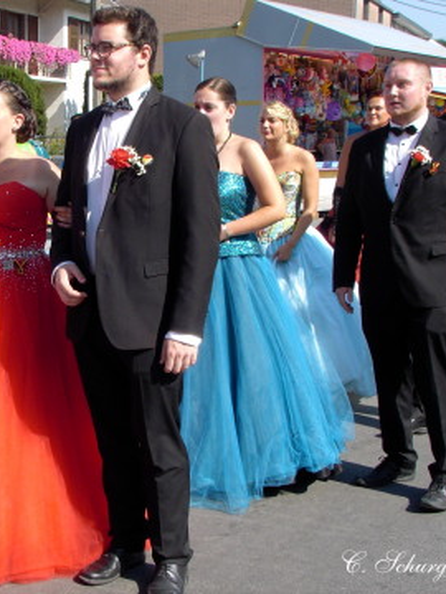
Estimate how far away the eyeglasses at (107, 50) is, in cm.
325.2
